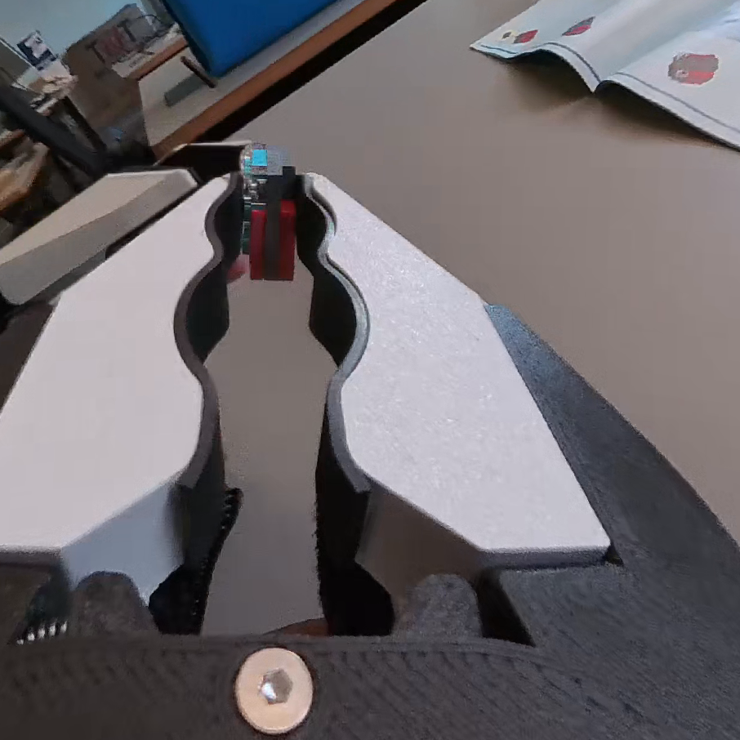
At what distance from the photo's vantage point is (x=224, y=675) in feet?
0.18

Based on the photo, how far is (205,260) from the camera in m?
0.10

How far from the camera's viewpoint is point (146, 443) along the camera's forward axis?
0.244ft

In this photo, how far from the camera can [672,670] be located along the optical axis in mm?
67

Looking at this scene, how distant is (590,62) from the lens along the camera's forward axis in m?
0.35

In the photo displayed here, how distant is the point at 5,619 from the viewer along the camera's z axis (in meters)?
0.06

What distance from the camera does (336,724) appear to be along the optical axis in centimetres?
5.6
